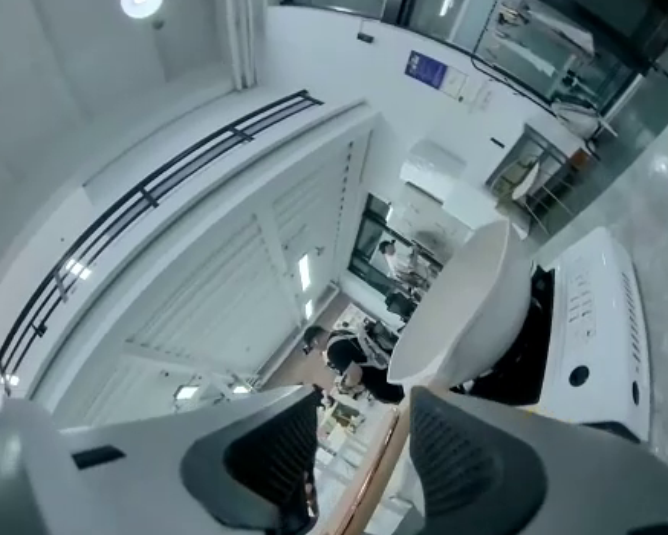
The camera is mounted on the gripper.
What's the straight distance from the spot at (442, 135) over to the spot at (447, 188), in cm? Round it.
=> roughly 60 centimeters
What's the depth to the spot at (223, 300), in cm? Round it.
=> roughly 272 centimeters
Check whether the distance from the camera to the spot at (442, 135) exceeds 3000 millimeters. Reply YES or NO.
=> NO
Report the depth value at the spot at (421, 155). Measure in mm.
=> roughly 2214 millimeters
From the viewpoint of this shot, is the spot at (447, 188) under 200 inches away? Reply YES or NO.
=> YES
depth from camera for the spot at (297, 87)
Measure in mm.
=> roughly 2826 millimeters
